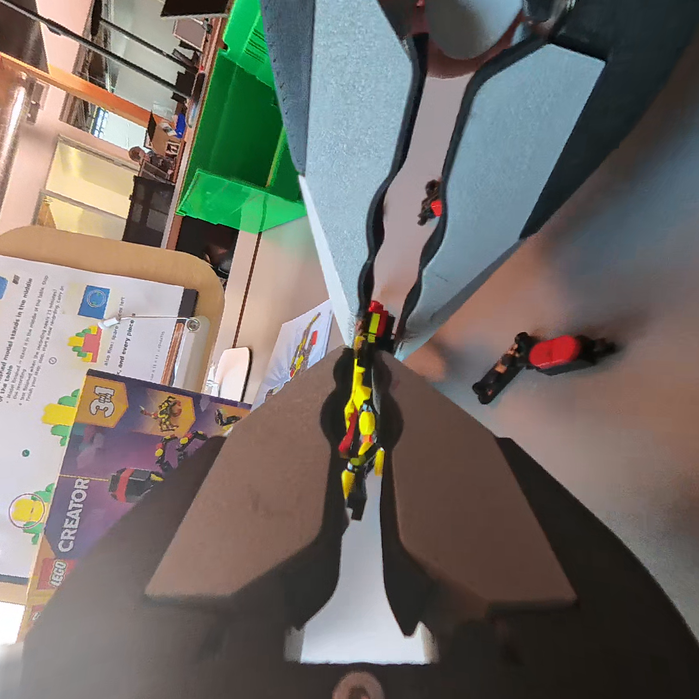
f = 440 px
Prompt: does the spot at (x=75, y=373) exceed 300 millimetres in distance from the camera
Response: yes

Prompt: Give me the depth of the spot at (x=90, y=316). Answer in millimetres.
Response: Depth: 435 millimetres.

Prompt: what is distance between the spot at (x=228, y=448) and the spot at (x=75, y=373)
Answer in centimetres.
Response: The distance is about 40.1 centimetres.

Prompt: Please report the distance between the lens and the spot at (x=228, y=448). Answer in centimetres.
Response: Roughly 9.1 centimetres.

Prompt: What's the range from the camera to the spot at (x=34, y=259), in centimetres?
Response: I'd estimate 45.1 centimetres.

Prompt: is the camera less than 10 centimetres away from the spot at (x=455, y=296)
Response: no

